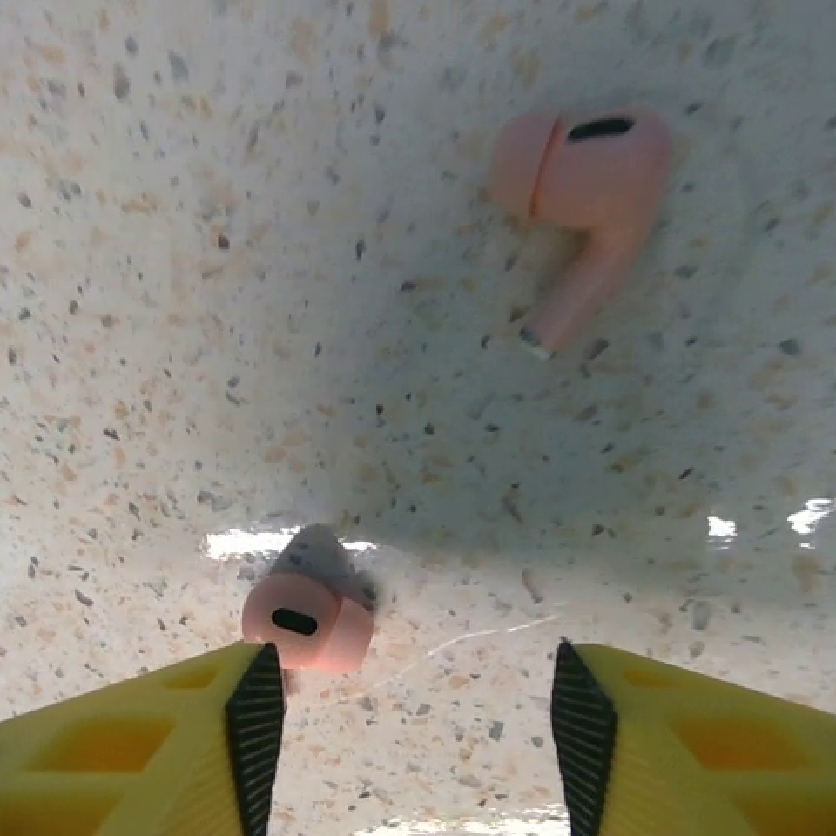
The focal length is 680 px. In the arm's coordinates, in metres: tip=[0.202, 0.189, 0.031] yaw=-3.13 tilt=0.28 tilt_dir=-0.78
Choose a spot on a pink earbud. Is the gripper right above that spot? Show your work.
Pink earbud: at (307, 615)
Spot straight below the gripper: (443, 596)
Offset right in the image: about -0.021 m
Offset up in the image: about -0.002 m
Image right, in the arm's axes = (cos(yaw), sin(yaw)) = (cos(-3.13), sin(-3.13)) = (-1.000, -0.012)
Image up, in the arm's axes = (-sin(yaw), cos(yaw)) = (0.012, -1.000)
Move = offset right * image right + offset up * image up = -0.021 * (-1.000, -0.012) + (-0.002) * (0.012, -1.000) = (0.021, 0.002) m
Goal = tip + move = (0.202, 0.189) + (0.021, 0.002) = (0.223, 0.191) m
Distance to move = sqrt(0.021^2 + 0.002^2) = 0.021 m
Lined up (within 0.02 m)? 0.021 >= 0.02, so no
